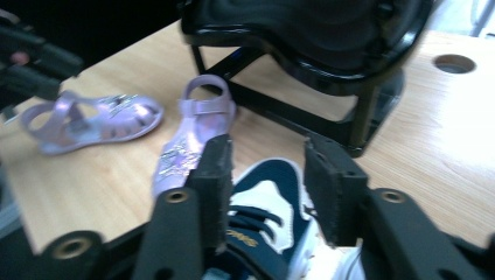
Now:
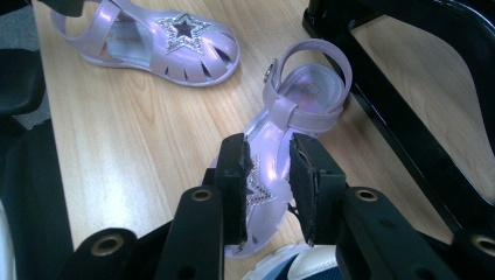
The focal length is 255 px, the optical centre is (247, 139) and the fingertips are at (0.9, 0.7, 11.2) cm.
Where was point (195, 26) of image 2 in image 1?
[126, 99]
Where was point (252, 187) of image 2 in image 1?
[184, 153]
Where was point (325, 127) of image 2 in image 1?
[220, 109]
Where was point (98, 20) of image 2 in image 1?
[57, 110]
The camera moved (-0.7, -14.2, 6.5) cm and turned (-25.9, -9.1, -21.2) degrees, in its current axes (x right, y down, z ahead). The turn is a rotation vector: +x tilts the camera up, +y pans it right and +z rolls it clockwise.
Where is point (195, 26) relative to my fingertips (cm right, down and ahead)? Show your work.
Same point in image 1: (126, 99)
Lens distortion: small
Without the rotation = (126, 99) rotated by (25.9, 9.1, 21.2) degrees = (200, -74)
Parallax in y = -74 - 26 = -100 px
Pixels from centre = -74 - 139 = -213 px
Depth = (focal length * move down - pixels from centre * move ahead) / parallax = (255 * (-14.2) - (-213) * 6.5) / (-100) = (-3621 - (-1384.5)) / (-100) = -2236.5 / (-100) = 22.4 cm
Right of the camera = (x - centre x) * depth / focal length = (195 - 247) * 22.4 / 255 = -4.6 cm
Down from the camera = (y - centre y) * depth / focal length = (26 - 139) * 22.4 / 255 = -9.9 cm
Offset = (right, down, depth) - fingertips = (-4.6, -9.9, 22.4) - (0.9, 0.7, 11.2) = (-5.5, -10.6, 11.2) cm
Between the fingers? no
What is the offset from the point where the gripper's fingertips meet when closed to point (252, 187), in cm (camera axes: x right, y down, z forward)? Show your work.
Same point in image 1: (184, 153)
Lens distortion: small
Without the rotation = (184, 153) rotated by (25.9, 9.1, 21.2) degrees = (243, 17)
Parallax in y = 17 - 187 = -170 px
Pixels from centre = 17 - 139 = -122 px
Depth = (focal length * move down - pixels from centre * move ahead) / parallax = (255 * (-14.2) - (-122) * 6.5) / (-170) = (-3621 - (-793)) / (-170) = -2828 / (-170) = 16.6 cm
Right of the camera = (x - centre x) * depth / focal length = (252 - 247) * 16.6 / 255 = 0.3 cm
Down from the camera = (y - centre y) * depth / focal length = (187 - 139) * 16.6 / 255 = 3.1 cm
Offset = (right, down, depth) - fingertips = (0.3, 3.1, 16.6) - (0.9, 0.7, 11.2) = (-0.6, 2.4, 5.4) cm
Between the fingers? no
